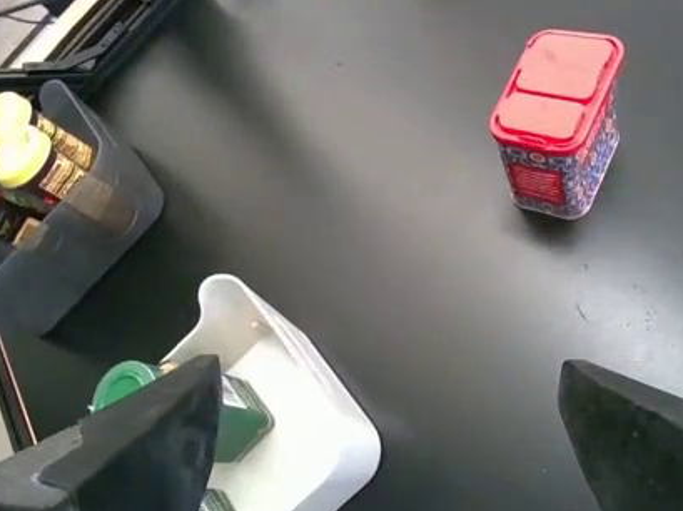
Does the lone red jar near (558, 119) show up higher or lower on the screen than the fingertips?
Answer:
higher
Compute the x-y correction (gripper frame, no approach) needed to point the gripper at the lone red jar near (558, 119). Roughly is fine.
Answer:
right 9 centimeters; up 4 centimeters
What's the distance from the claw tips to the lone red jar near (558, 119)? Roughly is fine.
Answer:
approx. 20 centimeters
